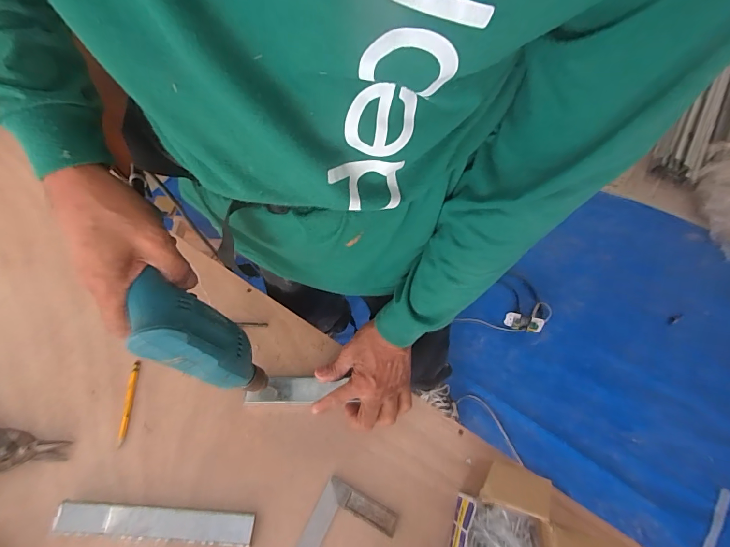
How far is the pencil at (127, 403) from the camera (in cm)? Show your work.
Edge pixels: (136, 361), (120, 446)
True size across the line of sight ≈ 12.8 cm
Apparent size = √((136 - 120)² + (446 - 361)²) = 86 px
Focal length ≈ 380 px
Distance from the camera = focal length · true size / apparent size = 380 · 12.8 / 86 = 56.6 cm
